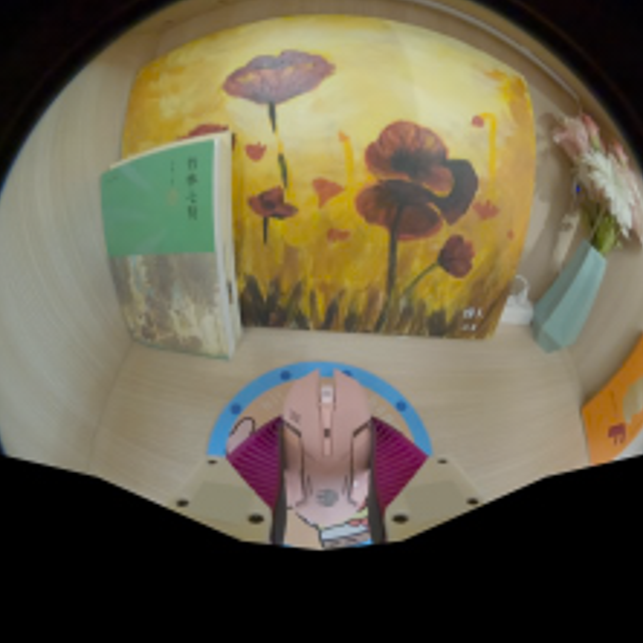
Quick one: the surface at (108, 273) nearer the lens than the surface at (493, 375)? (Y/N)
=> Y
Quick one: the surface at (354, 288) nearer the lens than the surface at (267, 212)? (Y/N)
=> N
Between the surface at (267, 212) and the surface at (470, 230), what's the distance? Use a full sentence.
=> The direct distance between the surface at (267, 212) and the surface at (470, 230) works out to 0.211 metres.
